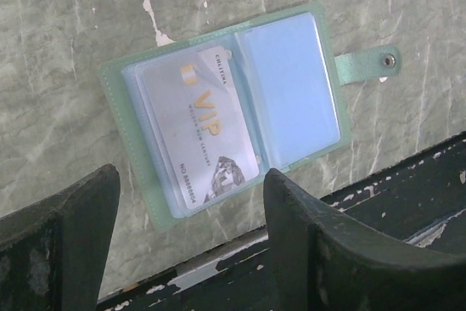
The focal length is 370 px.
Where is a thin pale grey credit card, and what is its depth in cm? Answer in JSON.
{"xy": [207, 149], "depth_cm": 21.8}
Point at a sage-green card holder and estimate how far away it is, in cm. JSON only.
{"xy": [225, 98], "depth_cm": 22.2}
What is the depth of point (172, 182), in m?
0.21
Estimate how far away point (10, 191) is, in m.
0.19
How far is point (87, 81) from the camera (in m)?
0.20
